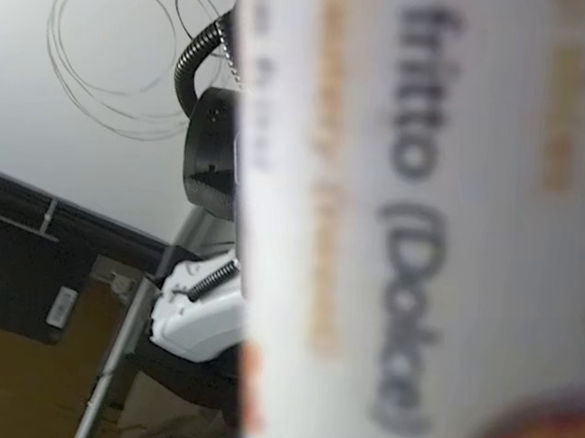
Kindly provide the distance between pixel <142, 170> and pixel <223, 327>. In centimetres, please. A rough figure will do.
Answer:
Somewhere around 39 centimetres.
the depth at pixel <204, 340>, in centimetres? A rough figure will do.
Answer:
Approximately 49 centimetres.
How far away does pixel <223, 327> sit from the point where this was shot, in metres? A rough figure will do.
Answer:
Pixel <223, 327> sits about 0.47 metres away.
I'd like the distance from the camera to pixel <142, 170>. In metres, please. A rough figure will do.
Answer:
0.81 metres, roughly.
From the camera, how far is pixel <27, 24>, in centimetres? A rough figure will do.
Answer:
Its depth is about 71 centimetres.
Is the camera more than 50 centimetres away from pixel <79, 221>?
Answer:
yes
